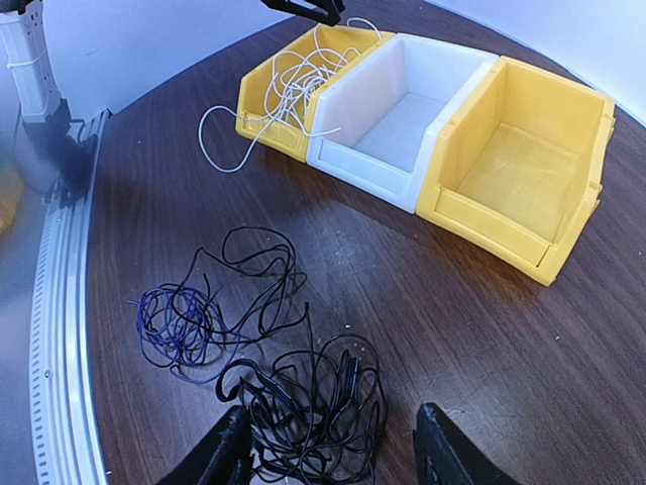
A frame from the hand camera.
Is the yellow plastic bin @ (286, 140) farther than 60 cm from the gripper's fingertips by straight-line distance? Reply YES or NO.
Answer: NO
Up or down: which image direction moves the gripper toward the white plastic bin @ (363, 167)?
Answer: up
Could you check whether the gripper is right or left of the white plastic bin @ (363, 167) in this image?
Answer: left
moving the gripper 9 cm forward: do the fingertips end up past the white plastic bin @ (363, 167)? Reply YES or NO.
Answer: NO
